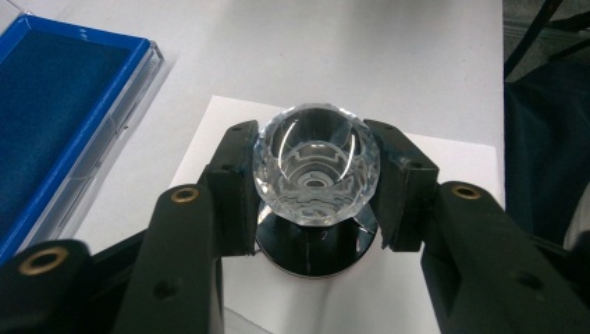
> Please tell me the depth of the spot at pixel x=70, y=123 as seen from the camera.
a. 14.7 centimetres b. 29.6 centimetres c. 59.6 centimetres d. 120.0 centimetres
a
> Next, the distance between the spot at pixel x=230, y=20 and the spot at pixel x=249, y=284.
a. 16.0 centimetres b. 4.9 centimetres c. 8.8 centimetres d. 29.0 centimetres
a
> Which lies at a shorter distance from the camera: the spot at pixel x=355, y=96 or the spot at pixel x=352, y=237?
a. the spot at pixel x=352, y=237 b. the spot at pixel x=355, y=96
a
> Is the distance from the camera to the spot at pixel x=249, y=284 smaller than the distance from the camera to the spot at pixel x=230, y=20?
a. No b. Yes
b
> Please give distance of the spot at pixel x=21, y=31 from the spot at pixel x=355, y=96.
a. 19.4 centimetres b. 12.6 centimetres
a
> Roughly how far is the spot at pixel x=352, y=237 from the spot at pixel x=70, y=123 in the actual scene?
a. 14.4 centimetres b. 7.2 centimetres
a
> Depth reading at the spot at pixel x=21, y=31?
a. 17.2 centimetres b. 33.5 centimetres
a
